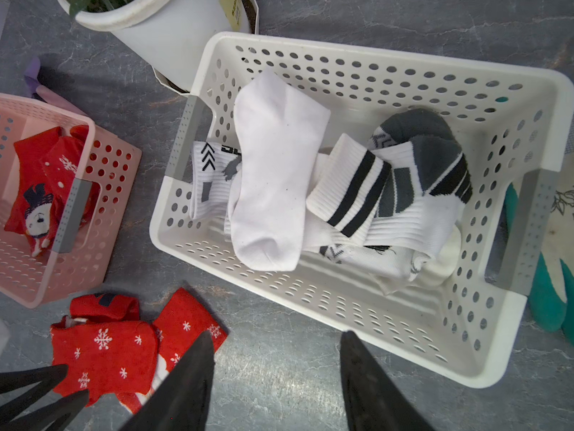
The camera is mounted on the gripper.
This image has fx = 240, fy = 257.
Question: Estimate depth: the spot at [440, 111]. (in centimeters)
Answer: 23.7 cm

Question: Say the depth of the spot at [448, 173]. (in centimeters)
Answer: 20.2 cm

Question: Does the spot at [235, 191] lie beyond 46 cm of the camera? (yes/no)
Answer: no

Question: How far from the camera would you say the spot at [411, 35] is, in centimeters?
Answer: 27.6 cm

